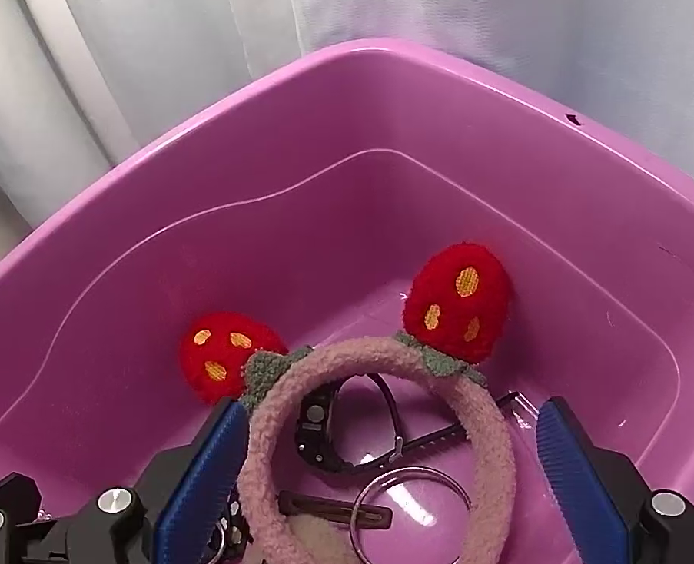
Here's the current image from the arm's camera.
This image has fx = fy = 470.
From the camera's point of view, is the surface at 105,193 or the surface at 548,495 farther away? The surface at 548,495
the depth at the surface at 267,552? 199 mm
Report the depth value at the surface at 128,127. 389 mm
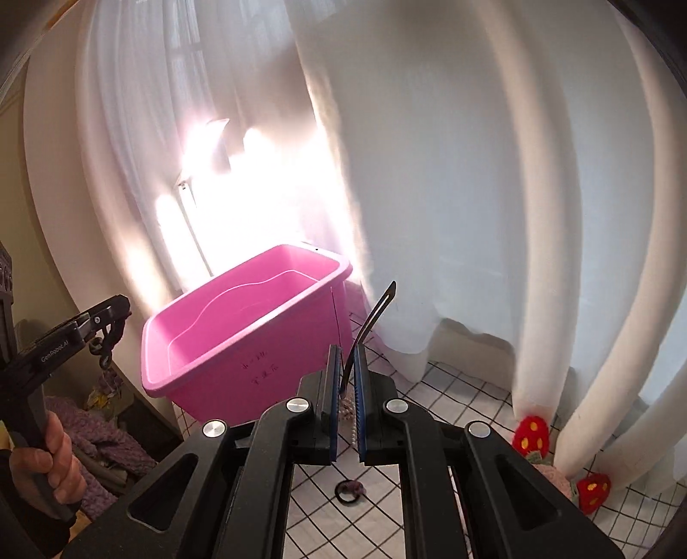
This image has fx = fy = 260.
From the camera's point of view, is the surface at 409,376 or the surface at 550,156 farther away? The surface at 409,376
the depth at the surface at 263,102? 361 mm
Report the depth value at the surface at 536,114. 125 mm
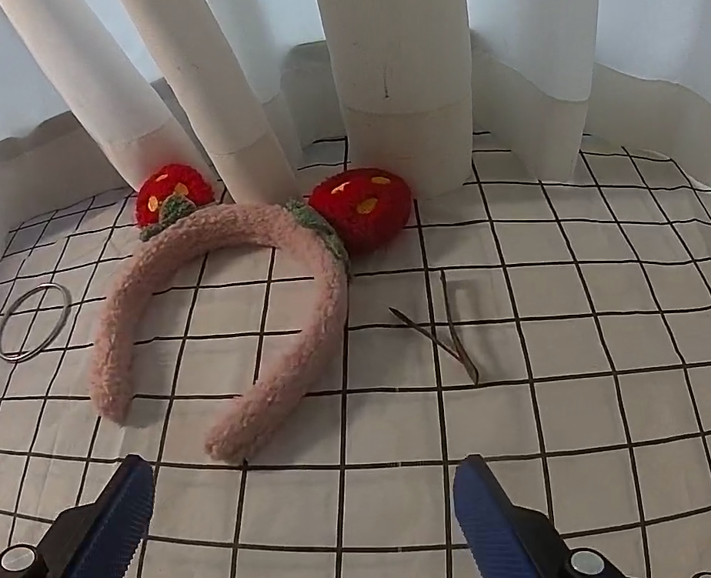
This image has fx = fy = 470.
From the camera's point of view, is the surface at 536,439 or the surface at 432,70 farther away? The surface at 432,70
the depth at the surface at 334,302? 238 mm
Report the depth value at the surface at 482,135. 365 mm
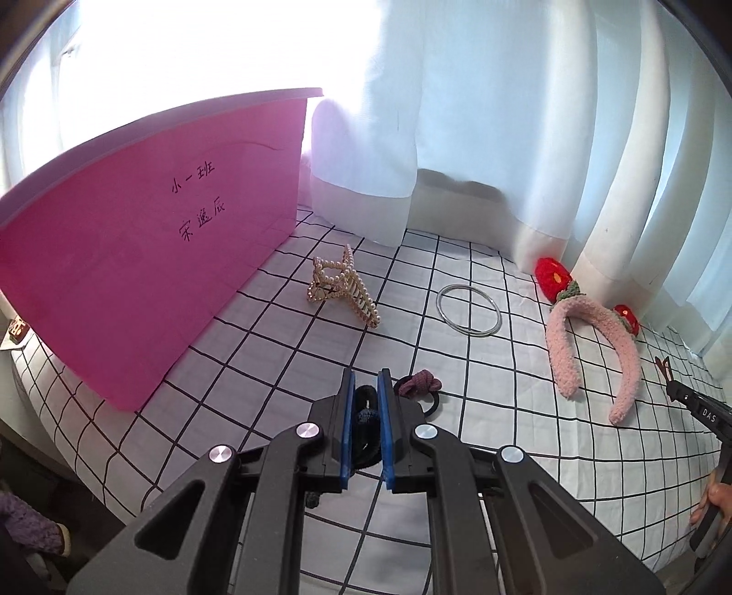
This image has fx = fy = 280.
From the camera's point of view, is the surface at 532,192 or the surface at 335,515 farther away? The surface at 532,192
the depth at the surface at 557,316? 250 mm
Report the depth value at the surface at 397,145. 265 mm
